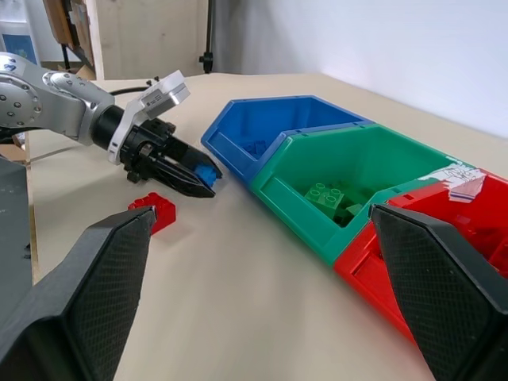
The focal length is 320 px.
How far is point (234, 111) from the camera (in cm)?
39.9
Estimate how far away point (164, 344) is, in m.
0.202
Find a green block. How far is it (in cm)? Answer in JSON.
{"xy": [373, 158], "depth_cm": 37.9}
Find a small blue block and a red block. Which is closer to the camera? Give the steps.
Small blue block: at (205, 172), depth ≈ 34.0 cm
Red block: at (164, 208), depth ≈ 29.0 cm
Compare the depths: 29.0 < 34.0
Answer: red block
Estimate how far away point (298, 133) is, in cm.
32.1
